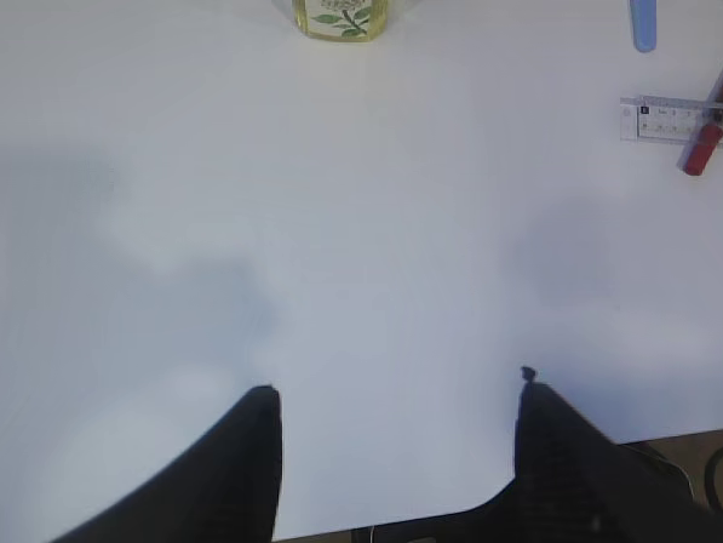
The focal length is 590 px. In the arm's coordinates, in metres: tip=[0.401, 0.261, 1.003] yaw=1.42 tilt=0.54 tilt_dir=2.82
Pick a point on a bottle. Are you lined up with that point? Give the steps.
Bottle: pixel (345, 21)
Spot straight below the gripper: (353, 391)
Offset right in the picture: about -0.010 m
Offset up in the picture: about 0.225 m
Picture right, in the arm's axes = (cos(yaw), sin(yaw)) = (cos(1.42), sin(1.42)) = (0.150, 0.989)
Picture up, in the arm's axes = (-sin(yaw), cos(yaw)) = (-0.989, 0.150)
Move = offset right * picture right + offset up * picture up = -0.010 * (0.150, 0.989) + 0.225 * (-0.989, 0.150) = (-0.224, 0.024) m
Target = tip + move = (0.401, 0.261) + (-0.224, 0.024) = (0.177, 0.285) m
Length of the move = sqrt((-0.224)^2 + 0.024^2) = 0.225 m
Lined up (within 0.02 m)? 0.225 >= 0.02, so no
